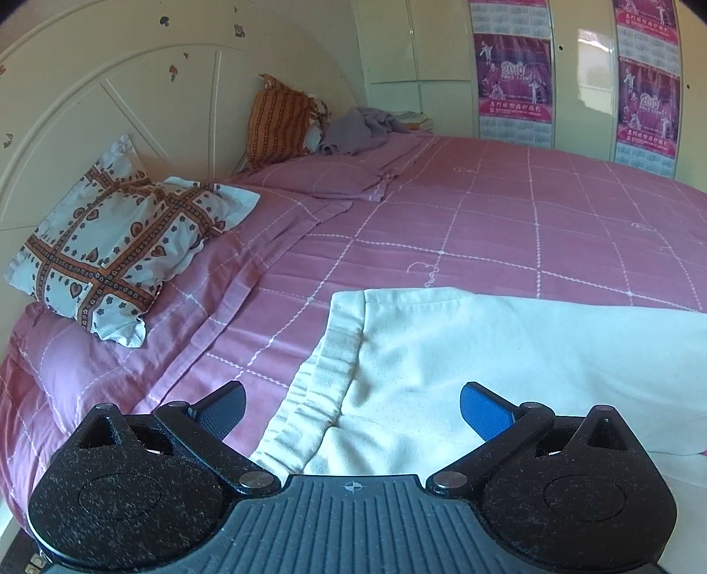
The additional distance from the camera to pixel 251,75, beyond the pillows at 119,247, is 391 millimetres.
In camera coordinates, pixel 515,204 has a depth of 594 millimetres.
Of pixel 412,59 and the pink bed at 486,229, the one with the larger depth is pixel 412,59.
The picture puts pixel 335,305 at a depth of 386 millimetres.
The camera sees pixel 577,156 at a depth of 884 millimetres.
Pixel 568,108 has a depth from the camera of 1143 millimetres.
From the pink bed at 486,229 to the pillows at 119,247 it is 584 millimetres.
